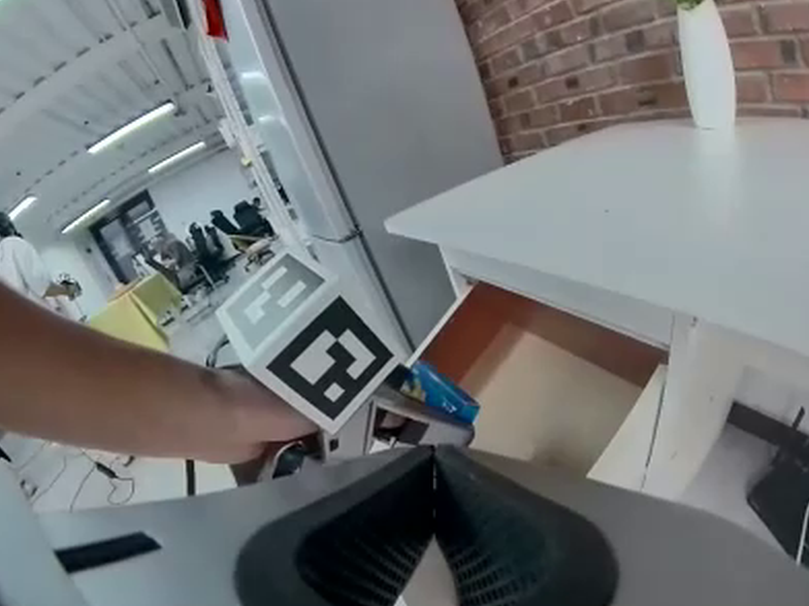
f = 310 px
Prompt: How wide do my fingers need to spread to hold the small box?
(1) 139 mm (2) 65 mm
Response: (2) 65 mm

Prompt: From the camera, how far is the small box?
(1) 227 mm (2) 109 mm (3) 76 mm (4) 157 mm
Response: (4) 157 mm

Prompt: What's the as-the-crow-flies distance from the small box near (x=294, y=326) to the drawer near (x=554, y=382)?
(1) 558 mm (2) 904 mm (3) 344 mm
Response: (3) 344 mm

